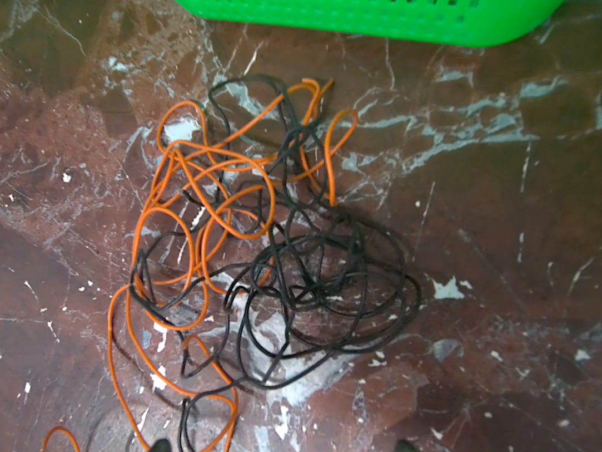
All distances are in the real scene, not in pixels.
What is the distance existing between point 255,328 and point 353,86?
4.81 inches

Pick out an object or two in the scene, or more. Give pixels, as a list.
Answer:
- orange cable (329, 167)

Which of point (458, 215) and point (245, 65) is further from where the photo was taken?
point (245, 65)

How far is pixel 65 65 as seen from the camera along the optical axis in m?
0.238

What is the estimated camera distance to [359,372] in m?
0.165

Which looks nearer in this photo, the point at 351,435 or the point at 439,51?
the point at 351,435

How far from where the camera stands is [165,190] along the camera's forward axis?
204 mm

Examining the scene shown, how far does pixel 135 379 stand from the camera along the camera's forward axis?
18.5 cm

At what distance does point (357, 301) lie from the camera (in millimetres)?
171

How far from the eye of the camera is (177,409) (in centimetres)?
17.7

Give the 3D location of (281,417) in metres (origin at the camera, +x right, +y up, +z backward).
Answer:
(-0.009, -0.081, -0.167)

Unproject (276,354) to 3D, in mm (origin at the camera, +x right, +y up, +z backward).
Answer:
(-12, -56, -173)

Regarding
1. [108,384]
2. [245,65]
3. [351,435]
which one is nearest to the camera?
[351,435]

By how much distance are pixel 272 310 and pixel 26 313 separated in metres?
0.148

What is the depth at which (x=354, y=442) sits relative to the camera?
0.159 meters

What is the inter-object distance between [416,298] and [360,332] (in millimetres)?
28

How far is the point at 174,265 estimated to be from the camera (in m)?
0.194

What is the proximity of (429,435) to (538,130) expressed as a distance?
0.129m
